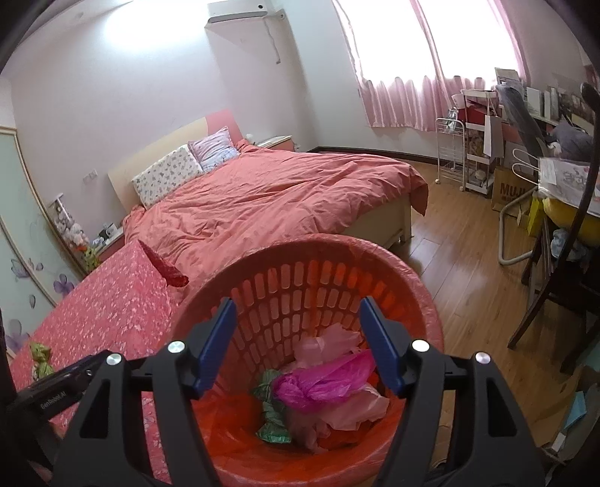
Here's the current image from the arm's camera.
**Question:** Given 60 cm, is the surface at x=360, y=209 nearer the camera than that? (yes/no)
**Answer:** no

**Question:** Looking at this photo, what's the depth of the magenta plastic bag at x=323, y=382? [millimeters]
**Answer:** 241 mm

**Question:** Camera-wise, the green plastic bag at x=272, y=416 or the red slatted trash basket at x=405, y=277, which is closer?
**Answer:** the red slatted trash basket

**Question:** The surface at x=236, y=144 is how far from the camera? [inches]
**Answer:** 89.6 in

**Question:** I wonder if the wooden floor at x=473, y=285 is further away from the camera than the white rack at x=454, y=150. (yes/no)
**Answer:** no

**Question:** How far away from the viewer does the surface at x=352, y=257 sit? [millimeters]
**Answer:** 251 mm

